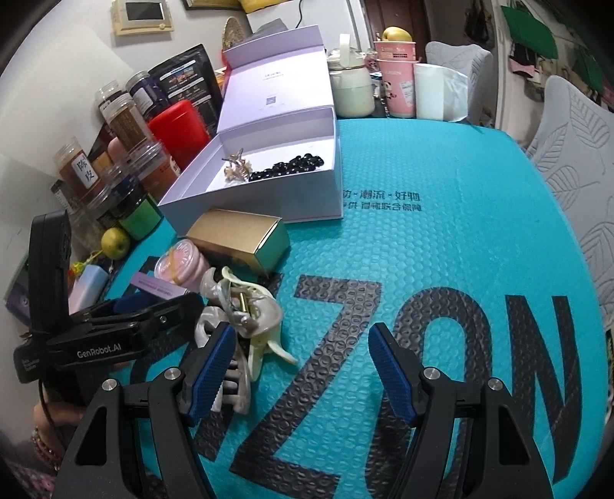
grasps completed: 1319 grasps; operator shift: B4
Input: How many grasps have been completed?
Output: 1319 grasps have been completed.
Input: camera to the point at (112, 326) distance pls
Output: 10.0 cm
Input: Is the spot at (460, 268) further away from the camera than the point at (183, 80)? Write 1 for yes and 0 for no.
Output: 0
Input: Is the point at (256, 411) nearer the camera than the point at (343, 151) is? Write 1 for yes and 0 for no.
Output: 1
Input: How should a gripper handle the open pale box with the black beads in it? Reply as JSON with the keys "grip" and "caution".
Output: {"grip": "hold the sides of the base gently and keep it level", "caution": "do not lift it by the open lid or tip out the contents"}
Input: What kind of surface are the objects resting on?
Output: A table with a teal, textured cover
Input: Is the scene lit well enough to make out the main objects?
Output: Yes, the light is even and bright enough to see the main objects clearly, though the picture is a little soft.
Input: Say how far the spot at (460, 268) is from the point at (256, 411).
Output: 19.8 cm
